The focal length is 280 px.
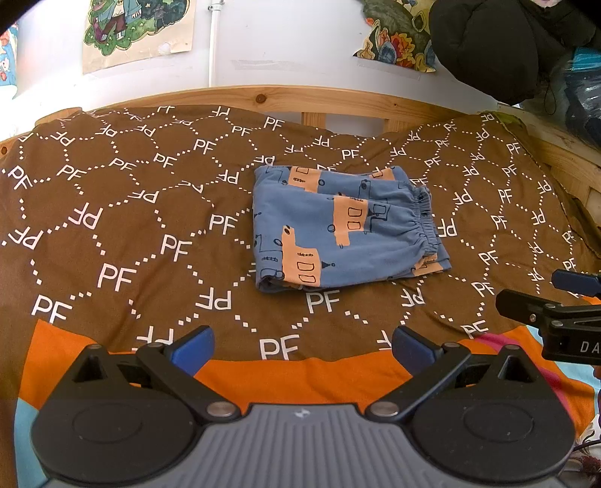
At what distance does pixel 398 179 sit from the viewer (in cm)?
35.6

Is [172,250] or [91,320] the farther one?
[172,250]

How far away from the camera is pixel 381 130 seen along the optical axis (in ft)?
1.80

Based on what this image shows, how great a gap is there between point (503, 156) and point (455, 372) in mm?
526

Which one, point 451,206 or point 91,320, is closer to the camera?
point 91,320

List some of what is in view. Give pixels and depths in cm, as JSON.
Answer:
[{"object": "orange sheet", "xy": [301, 379], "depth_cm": 19.0}, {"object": "blue pants", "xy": [346, 229], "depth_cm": 30.7}]

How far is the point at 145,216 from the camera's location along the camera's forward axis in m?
0.25

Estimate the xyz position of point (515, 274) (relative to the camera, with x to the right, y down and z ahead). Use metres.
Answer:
(0.277, 0.019, 0.286)

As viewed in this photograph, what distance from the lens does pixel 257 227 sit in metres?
0.29

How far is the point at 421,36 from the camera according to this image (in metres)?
0.48

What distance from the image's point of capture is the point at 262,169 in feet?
1.21

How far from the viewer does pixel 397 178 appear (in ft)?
1.17

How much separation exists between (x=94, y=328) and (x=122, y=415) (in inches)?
6.39

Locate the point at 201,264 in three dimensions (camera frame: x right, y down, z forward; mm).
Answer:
(-100, 5, 263)

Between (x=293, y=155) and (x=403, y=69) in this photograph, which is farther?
(x=403, y=69)

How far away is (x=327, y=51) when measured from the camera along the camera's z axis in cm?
48.1

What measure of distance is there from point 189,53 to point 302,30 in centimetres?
23.8

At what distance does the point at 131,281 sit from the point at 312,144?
40.2 cm
